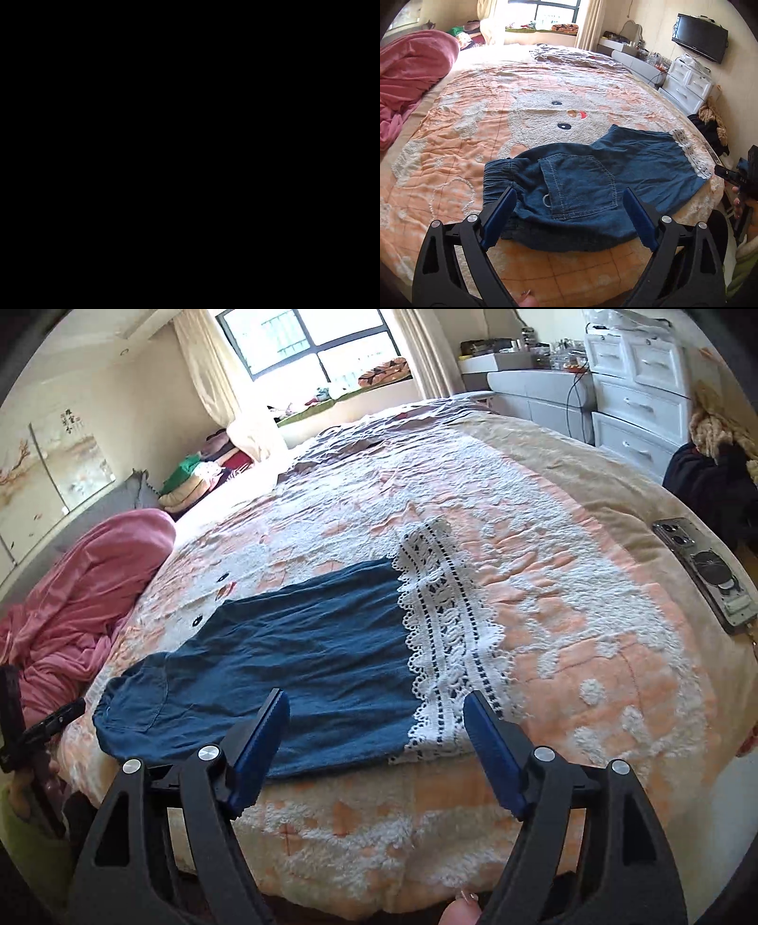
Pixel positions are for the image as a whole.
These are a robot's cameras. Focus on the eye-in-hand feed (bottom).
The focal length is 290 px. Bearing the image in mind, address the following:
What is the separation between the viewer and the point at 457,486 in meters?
0.375

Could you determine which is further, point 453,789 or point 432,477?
point 432,477

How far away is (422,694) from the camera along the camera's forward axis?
176 mm

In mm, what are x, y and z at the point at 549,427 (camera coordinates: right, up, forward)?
(947, 1058, 1116)

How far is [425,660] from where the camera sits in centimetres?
19.2

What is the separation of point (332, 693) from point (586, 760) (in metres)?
0.171

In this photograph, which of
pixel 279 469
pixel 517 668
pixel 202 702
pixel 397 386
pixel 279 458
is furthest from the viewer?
pixel 397 386

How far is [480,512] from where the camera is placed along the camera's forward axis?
0.997ft

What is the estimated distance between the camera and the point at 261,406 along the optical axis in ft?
6.554

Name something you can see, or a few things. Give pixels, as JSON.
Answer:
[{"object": "phone", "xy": [706, 574]}]

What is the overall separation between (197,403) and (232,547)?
2.746m

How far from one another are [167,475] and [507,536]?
9.443 feet

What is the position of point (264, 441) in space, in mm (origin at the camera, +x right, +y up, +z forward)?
(-1032, 1655, 2173)

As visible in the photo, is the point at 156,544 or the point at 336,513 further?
the point at 156,544

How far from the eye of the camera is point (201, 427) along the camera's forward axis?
79.65 inches

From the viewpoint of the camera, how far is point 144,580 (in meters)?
0.816

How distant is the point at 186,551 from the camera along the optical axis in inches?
31.01

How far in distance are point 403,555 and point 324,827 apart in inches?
9.10
